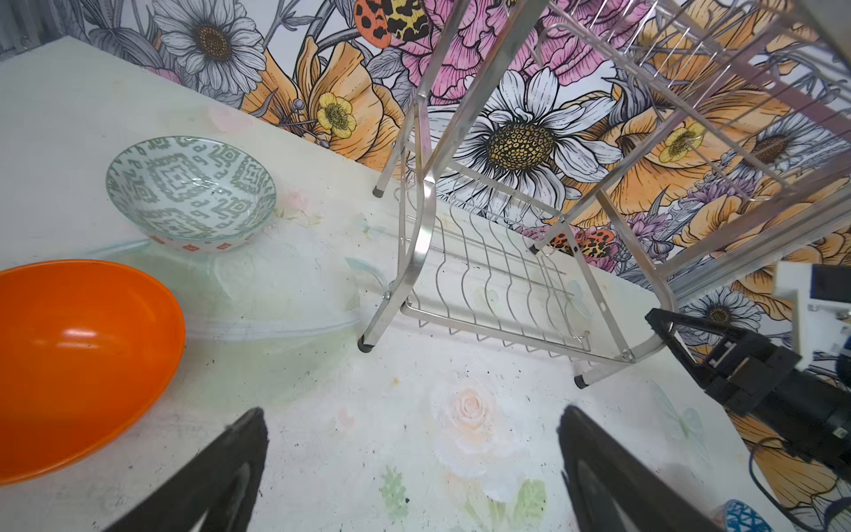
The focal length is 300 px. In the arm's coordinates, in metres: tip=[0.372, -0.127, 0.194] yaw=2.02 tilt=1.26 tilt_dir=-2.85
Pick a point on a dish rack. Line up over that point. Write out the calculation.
Dish rack: pixel (501, 292)
Going straight down, the gripper lands at: (298, 503)
Error right in the picture: about 0.233 m
Error up in the picture: about 0.244 m
Picture right, in the arm's axes = (cos(yaw), sin(yaw)) = (cos(2.02), sin(2.02)) = (-0.434, 0.901)
Picture up, in the arm's axes = (-sin(yaw), cos(yaw)) = (-0.901, -0.434)
Move = error right * picture right + error up * picture up = 0.233 * (-0.434, 0.901) + 0.244 * (-0.901, -0.434) = (-0.321, 0.104) m
Target = tip + move = (0.372, -0.127) + (-0.321, 0.104) = (0.051, -0.023) m
Distance to move = sqrt((-0.321)^2 + 0.104^2) = 0.337 m
Lined up to begin with (within 0.02 m)? 0.337 >= 0.02, so no
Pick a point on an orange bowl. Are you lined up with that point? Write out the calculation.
Orange bowl: pixel (93, 329)
Going straight down, the gripper lands at: (298, 503)
Error right in the picture: about -0.156 m
Error up in the picture: about 0.076 m
Picture right, in the arm's axes = (cos(yaw), sin(yaw)) = (cos(2.02), sin(2.02)) = (-0.434, 0.901)
Picture up, in the arm's axes = (-sin(yaw), cos(yaw)) = (-0.901, -0.434)
Move = error right * picture right + error up * picture up = -0.156 * (-0.434, 0.901) + 0.076 * (-0.901, -0.434) = (-0.001, -0.174) m
Target = tip + move = (0.372, -0.127) + (-0.001, -0.174) = (0.371, -0.301) m
Distance to move = sqrt((-0.001)^2 + (-0.174)^2) = 0.174 m
Lined up (within 0.02 m)? 0.174 >= 0.02, so no
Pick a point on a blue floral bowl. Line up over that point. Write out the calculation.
Blue floral bowl: pixel (187, 187)
Going straight down, the gripper lands at: (298, 503)
Error right in the picture: about -0.168 m
Error up in the picture: about 0.223 m
Picture right, in the arm's axes = (cos(yaw), sin(yaw)) = (cos(2.02), sin(2.02)) = (-0.434, 0.901)
Picture up, in the arm's axes = (-sin(yaw), cos(yaw)) = (-0.901, -0.434)
Move = error right * picture right + error up * picture up = -0.168 * (-0.434, 0.901) + 0.223 * (-0.901, -0.434) = (-0.128, -0.248) m
Target = tip + move = (0.372, -0.127) + (-0.128, -0.248) = (0.244, -0.375) m
Distance to move = sqrt((-0.128)^2 + (-0.248)^2) = 0.279 m
Lined up to begin with (within 0.02 m)? 0.279 >= 0.02, so no
